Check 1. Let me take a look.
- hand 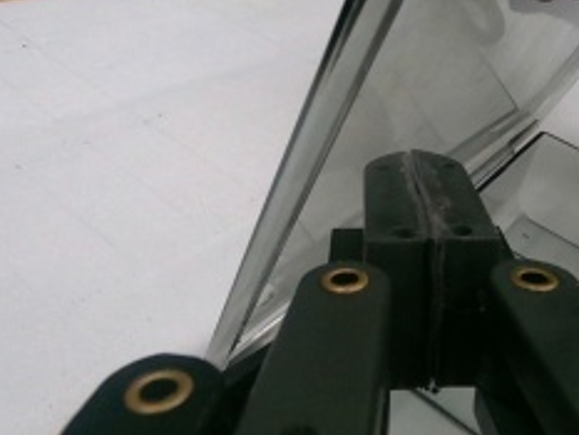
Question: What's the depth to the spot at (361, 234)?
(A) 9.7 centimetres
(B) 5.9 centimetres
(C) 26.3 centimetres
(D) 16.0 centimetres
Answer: (A)

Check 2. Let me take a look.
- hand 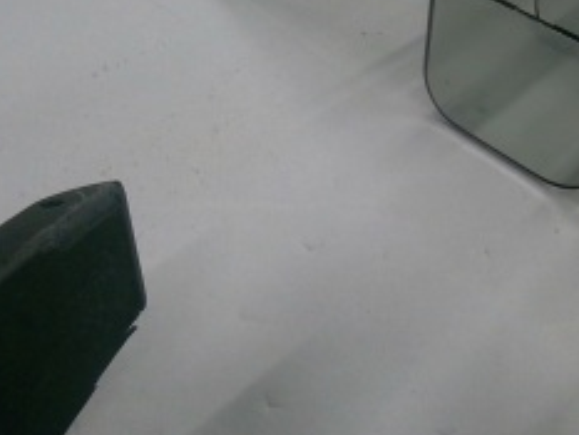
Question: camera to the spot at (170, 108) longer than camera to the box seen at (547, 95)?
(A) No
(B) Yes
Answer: (B)

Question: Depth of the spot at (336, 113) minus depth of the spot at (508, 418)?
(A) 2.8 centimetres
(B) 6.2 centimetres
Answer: (B)

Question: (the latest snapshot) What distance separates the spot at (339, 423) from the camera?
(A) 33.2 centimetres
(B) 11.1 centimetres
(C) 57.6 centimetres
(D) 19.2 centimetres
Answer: (B)

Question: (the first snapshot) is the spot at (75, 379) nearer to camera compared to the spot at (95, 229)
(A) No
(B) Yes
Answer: (B)

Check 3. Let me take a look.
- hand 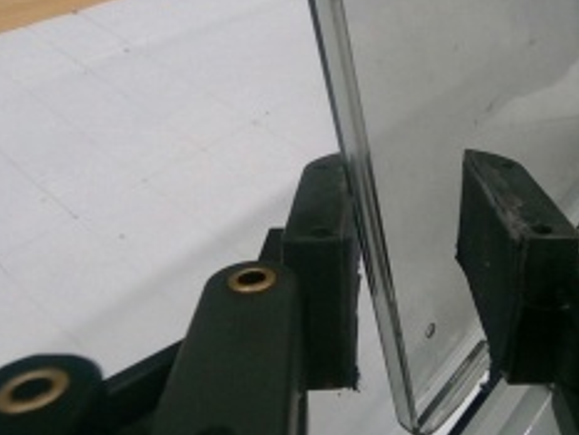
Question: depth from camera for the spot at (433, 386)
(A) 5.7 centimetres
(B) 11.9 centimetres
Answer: (B)

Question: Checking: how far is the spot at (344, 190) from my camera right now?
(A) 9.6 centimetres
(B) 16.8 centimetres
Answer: (A)

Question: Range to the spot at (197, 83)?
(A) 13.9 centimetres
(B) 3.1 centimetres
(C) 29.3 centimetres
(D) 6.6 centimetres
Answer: (C)

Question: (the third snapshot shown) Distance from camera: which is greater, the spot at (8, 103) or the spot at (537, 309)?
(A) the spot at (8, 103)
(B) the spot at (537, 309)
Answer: (A)

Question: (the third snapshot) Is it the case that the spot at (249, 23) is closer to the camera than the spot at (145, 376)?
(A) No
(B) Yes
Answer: (A)

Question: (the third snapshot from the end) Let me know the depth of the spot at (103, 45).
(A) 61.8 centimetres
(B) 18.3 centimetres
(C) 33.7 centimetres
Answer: (C)

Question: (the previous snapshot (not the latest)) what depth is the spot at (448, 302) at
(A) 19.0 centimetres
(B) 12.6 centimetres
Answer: (B)

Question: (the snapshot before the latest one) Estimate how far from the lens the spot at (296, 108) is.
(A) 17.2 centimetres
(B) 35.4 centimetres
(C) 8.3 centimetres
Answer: (A)

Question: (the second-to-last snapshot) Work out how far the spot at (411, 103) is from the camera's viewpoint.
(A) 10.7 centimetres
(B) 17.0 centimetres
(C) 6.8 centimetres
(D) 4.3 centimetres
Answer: (B)

